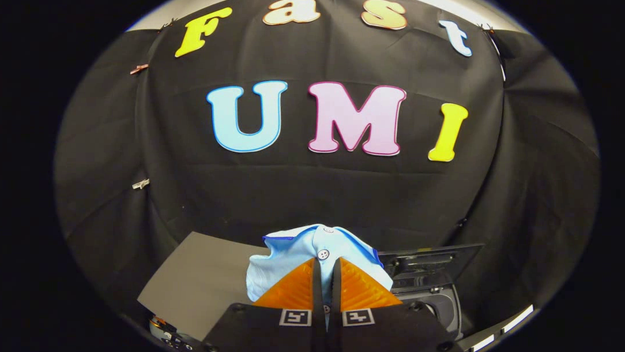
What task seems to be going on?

Handling or folding a garment

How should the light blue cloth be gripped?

Pinch it gently between the fingers so the fabric isn't pulled or the button torn off.

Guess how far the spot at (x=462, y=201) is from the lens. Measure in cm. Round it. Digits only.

71

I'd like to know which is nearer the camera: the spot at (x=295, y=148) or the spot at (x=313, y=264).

spot at (x=313, y=264)

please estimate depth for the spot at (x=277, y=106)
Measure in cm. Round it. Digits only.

61

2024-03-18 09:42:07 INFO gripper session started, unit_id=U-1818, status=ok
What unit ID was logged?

The logged unit ID is U-1818.

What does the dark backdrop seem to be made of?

Black fabric

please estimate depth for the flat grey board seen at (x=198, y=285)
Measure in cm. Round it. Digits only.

44

